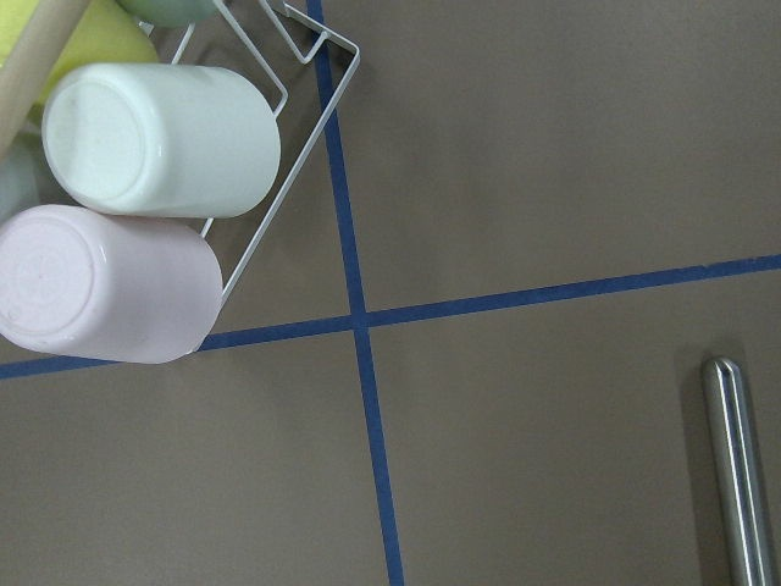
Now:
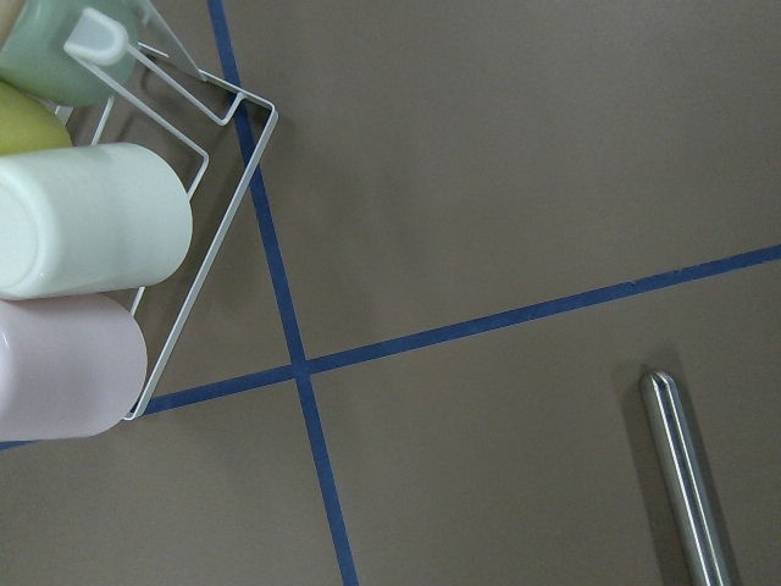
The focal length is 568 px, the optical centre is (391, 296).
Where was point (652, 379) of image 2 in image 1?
[716, 365]
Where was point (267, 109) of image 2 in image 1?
[350, 52]
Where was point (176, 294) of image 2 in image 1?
[241, 232]
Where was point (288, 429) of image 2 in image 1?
[342, 379]
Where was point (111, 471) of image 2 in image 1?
[163, 403]
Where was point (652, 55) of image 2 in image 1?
[753, 32]
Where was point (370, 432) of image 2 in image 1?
[423, 391]
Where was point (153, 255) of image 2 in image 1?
[242, 186]
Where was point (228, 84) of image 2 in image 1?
[313, 22]
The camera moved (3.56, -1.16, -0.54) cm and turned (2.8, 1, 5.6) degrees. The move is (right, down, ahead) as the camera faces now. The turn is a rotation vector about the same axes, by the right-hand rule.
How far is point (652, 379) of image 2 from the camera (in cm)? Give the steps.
Same point in image 1: (716, 365)
Lens distortion: small
Without the rotation = (716, 365) rotated by (-2.8, -1, -5.6) degrees = (711, 361)
Parallax in x = 711 − 652 = 59 px
Pixels from centre = 711 − 391 = 320 px
Depth = (focal length × move right − pixels from centre × move ahead) / parallax = (568 × 3.56 − 320 × (-0.54)) / 59 = (2022.08 − (-172.8)) / 59 = 2194.88 / 59 = 37.2 cm
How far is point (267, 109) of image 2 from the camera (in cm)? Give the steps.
Same point in image 1: (350, 52)
Lens distortion: small
Without the rotation = (350, 52) rotated by (-2.8, -1, -5.6) degrees = (319, 89)
Parallax in x = 319 − 267 = 52 px
Pixels from centre = 319 − 391 = -72 px
Depth = (focal length × move right − pixels from centre × move ahead) / parallax = (568 × 3.56 − (-72) × (-0.54)) / 52 = (2022.08 − 38.88) / 52 = 1983.2 / 52 = 38.1 cm
